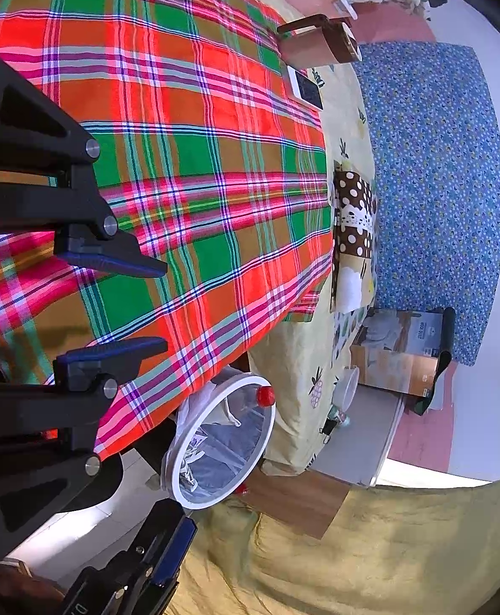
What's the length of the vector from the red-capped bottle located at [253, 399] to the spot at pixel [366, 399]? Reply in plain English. About 1260 millimetres apart.
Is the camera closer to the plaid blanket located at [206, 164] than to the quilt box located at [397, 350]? yes
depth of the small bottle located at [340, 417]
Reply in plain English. Around 1164 millimetres.
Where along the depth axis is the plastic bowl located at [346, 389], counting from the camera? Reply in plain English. Around 1145 millimetres.
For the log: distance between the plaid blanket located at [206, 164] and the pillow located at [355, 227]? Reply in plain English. Looks like 663 millimetres.
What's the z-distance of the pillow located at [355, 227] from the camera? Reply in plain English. About 760 millimetres from the camera.
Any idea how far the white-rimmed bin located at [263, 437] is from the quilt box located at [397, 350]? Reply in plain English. About 992 millimetres.
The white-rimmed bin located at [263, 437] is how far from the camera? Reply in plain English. Roughly 454 millimetres from the viewpoint.
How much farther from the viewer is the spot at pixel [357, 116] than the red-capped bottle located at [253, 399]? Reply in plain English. The spot at pixel [357, 116] is 577 millimetres farther back.
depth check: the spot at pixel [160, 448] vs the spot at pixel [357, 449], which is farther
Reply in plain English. The spot at pixel [357, 449] is further.
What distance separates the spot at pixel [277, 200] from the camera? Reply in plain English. Depth: 343 millimetres.
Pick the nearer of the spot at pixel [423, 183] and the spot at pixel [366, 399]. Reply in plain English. Looks like the spot at pixel [423, 183].
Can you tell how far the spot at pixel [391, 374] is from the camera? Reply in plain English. Somewhere near 1218 millimetres.
